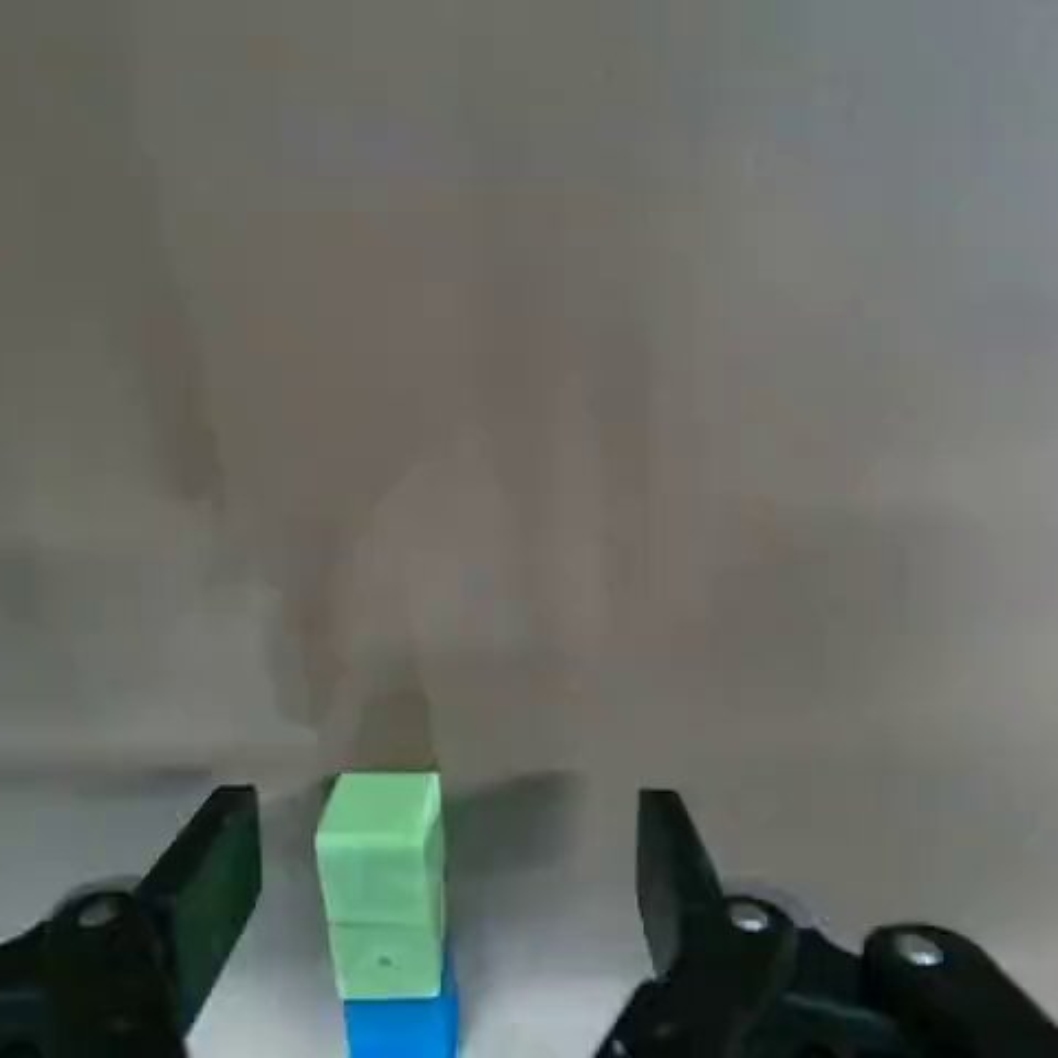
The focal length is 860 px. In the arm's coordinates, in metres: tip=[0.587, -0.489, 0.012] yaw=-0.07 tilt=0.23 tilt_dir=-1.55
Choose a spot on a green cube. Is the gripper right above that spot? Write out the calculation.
Green cube: at (380, 845)
Going straight down, the gripper lands at: (452, 812)
Offset right in the image: about -0.011 m
Offset up in the image: about 0.004 m
Image right, in the arm's axes = (cos(yaw), sin(yaw)) = (cos(-0.07), sin(-0.07)) = (0.998, -0.070)
Image up, in the arm's axes = (-sin(yaw), cos(yaw)) = (0.070, 0.998)
Move = offset right * image right + offset up * image up = -0.011 * (0.998, -0.070) + 0.004 * (0.070, 0.998) = (-0.011, 0.005) m
Goal = tip + move = (0.587, -0.489) + (-0.011, 0.005) = (0.576, -0.484) m
Distance to move = sqrt((-0.011)^2 + 0.005^2) = 0.012 m
Lined up (within 0.02 m)? 0.012 < 0.02, so yes
